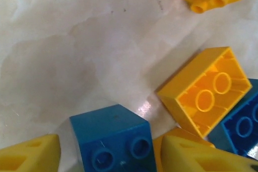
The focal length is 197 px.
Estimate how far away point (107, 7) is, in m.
0.12
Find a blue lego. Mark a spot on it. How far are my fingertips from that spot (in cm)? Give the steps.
Where the fingertips would meet: at (110, 143), depth ≈ 9.4 cm
Blue lego: at (114, 150), depth ≈ 7.8 cm
Forward = object depth − fingertip depth = 7.8 − 9.4 = -1.6 cm
Right of the fingertips ≈ 0.1 cm
Down from the fingertips ≈ -0.3 cm
Total distance = √(forward² + right² + down²) = √((-1.6)² + 0.1² + (-0.3)²) = 1.6 cm
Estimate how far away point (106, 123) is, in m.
0.09
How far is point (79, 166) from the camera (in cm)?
11.6
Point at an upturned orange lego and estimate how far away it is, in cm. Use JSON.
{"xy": [205, 91], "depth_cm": 11.4}
